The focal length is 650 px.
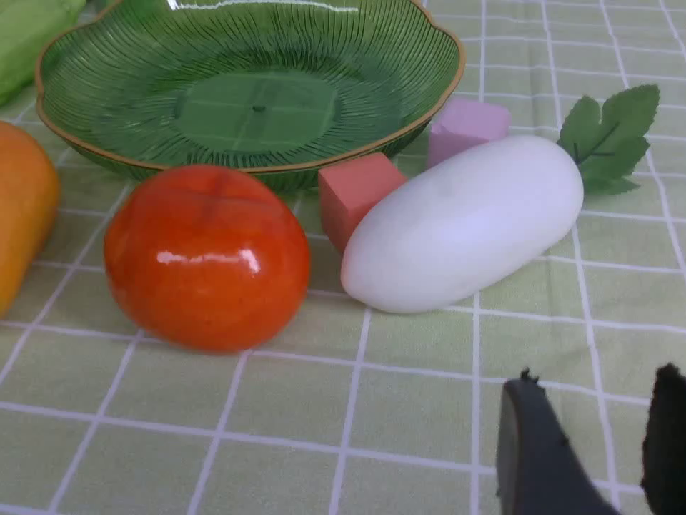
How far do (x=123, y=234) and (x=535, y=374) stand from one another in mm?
173

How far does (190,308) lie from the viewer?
241 millimetres

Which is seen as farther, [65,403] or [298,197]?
[298,197]

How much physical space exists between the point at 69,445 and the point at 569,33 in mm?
438

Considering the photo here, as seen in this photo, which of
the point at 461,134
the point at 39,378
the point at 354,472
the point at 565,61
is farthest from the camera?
the point at 565,61

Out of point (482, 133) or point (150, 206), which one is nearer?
point (150, 206)

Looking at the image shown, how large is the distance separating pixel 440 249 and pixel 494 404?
0.211 feet

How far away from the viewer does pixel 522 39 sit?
48.6 cm

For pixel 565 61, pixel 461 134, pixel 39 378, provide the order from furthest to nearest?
1. pixel 565 61
2. pixel 461 134
3. pixel 39 378

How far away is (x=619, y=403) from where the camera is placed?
252 millimetres

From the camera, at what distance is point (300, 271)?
262mm

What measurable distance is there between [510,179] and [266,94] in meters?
0.209

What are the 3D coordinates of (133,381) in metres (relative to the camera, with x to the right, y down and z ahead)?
(-0.085, 0.050, 0.263)

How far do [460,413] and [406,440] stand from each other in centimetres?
2.4

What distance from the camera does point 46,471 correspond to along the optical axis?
234 millimetres

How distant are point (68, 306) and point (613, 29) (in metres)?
0.430

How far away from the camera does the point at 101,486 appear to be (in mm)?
230

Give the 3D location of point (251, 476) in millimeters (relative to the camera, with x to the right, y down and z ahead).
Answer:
(-33, 79, 231)

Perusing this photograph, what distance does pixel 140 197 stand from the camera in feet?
0.847

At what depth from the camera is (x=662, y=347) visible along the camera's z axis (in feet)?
0.891

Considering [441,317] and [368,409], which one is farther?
[441,317]

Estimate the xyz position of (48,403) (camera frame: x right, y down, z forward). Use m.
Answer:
(-0.116, 0.058, 0.256)

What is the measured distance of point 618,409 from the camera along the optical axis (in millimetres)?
249
